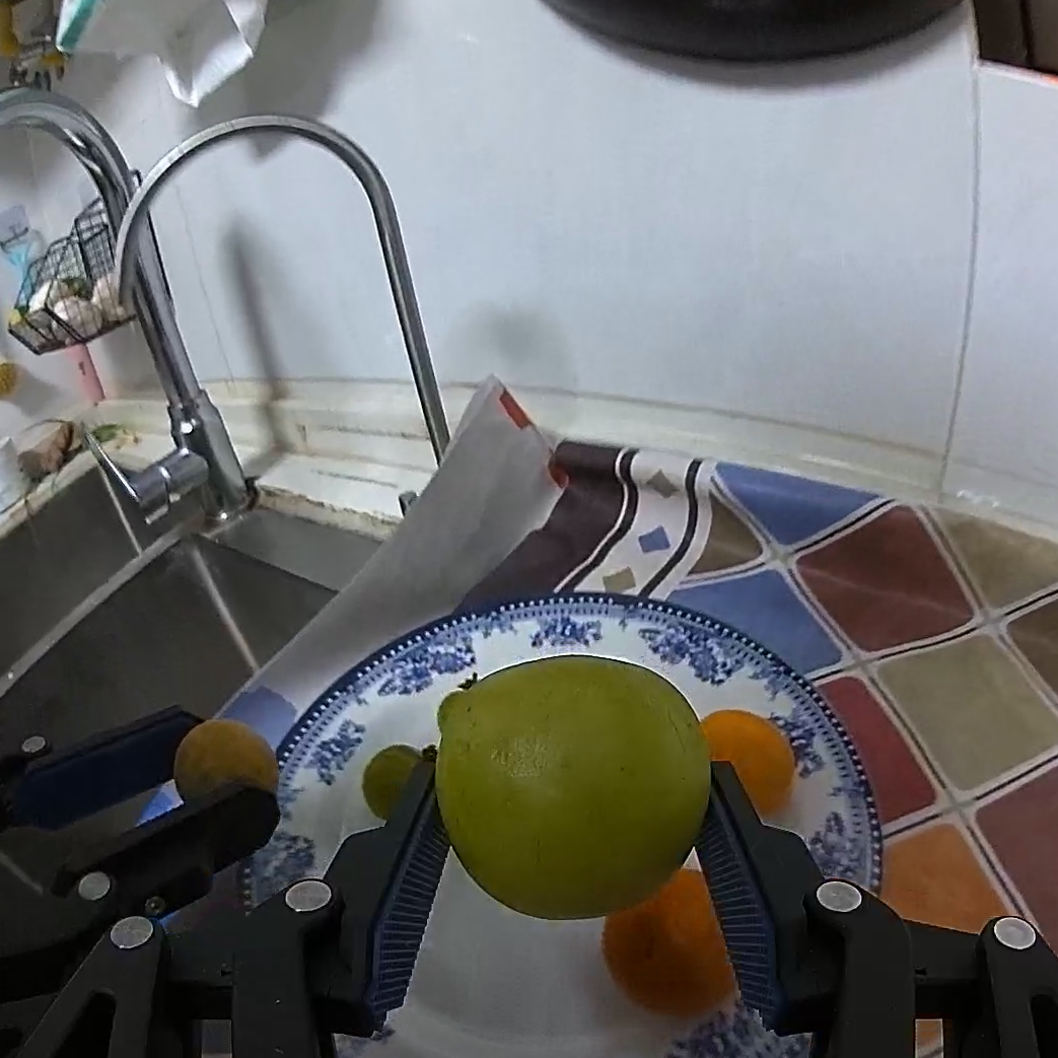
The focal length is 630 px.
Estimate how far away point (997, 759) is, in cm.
19.3
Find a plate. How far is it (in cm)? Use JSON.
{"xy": [514, 1047], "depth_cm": 14.2}
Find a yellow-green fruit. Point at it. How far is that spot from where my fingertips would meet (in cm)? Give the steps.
Where the fingertips would meet: pixel (576, 781), depth ≈ 12.9 cm
Yellow-green fruit: pixel (571, 777), depth ≈ 9.4 cm
Forward = object depth − fingertip depth = 9.4 − 12.9 = -3.5 cm
Right of the fingertips ≈ -0.1 cm
Down from the fingertips ≈ -1.1 cm
Total distance = √(forward² + right² + down²) = √((-3.5)² + (-0.1)² + (-1.1)²) = 3.7 cm
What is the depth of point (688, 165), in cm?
22.2
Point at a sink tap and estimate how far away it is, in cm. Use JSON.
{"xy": [165, 479], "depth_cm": 38.8}
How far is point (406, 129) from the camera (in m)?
0.27
